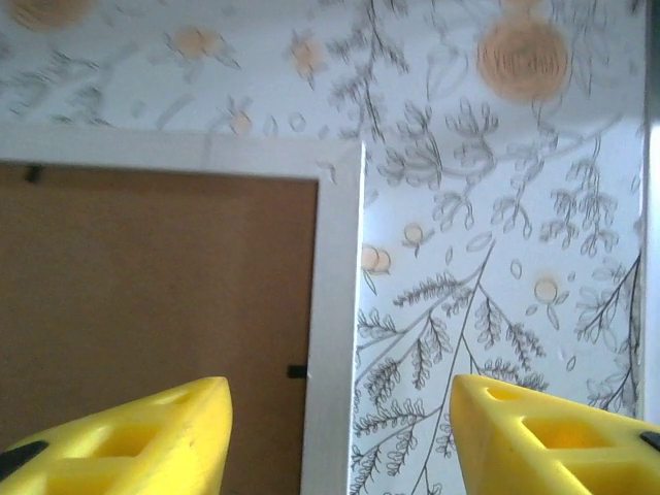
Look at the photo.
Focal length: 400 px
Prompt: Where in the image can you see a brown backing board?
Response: [155, 289]

